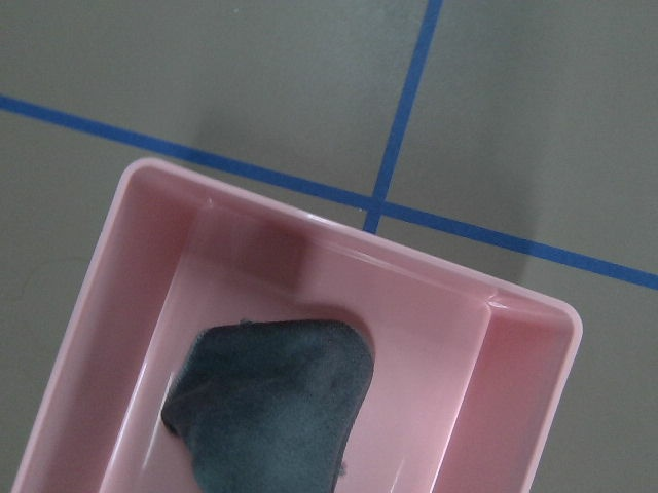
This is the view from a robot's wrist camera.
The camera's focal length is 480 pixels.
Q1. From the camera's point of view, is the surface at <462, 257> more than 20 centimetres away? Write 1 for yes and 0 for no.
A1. 1

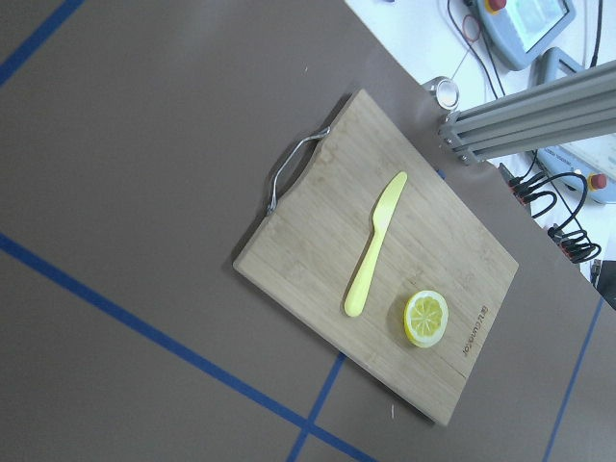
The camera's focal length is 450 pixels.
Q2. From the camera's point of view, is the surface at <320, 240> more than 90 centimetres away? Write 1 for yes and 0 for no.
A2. 0

